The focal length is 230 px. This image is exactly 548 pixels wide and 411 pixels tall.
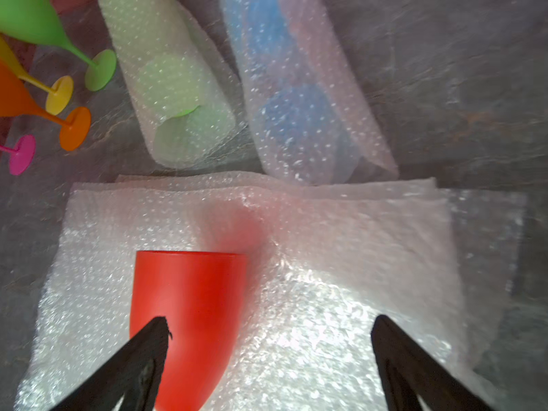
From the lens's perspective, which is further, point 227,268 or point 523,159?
point 523,159

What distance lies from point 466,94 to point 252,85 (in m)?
0.179

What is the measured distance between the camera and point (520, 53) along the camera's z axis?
0.626ft

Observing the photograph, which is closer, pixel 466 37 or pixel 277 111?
pixel 277 111

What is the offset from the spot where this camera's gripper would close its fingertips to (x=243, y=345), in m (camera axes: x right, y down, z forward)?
(-0.023, 0.060, 0.098)

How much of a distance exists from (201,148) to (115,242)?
0.138 metres

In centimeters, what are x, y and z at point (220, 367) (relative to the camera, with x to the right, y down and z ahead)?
(-3.6, 10.2, 15.5)

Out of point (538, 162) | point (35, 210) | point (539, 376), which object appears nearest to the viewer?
point (539, 376)

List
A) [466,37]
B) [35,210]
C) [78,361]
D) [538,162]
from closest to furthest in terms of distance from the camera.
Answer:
[538,162]
[466,37]
[78,361]
[35,210]

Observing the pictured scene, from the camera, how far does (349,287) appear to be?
0.165 m

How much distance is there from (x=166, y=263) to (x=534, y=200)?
0.257 m

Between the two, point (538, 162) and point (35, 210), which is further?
point (35, 210)

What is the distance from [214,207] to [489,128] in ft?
0.785

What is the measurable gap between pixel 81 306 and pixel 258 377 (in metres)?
0.214

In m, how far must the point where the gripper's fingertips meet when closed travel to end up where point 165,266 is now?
0.081

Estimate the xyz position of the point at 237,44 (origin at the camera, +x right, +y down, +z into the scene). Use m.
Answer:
(-0.030, -0.124, 0.187)

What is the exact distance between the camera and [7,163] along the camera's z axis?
0.424 meters

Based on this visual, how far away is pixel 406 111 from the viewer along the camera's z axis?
210 mm

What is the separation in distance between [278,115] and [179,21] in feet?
0.645

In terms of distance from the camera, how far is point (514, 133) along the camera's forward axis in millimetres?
182

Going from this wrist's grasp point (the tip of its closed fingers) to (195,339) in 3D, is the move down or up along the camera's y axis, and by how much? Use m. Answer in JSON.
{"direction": "down", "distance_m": 0.028}

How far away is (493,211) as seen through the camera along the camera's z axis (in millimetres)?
177

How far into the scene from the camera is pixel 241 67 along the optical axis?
185 mm

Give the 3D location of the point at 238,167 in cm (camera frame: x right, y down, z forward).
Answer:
(-4.0, -3.9, 25.6)

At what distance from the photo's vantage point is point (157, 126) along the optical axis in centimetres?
20.3

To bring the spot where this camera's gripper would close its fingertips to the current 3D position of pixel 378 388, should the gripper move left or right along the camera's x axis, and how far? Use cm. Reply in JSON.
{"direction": "right", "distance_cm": 7.2}

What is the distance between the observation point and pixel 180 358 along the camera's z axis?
0.455ft
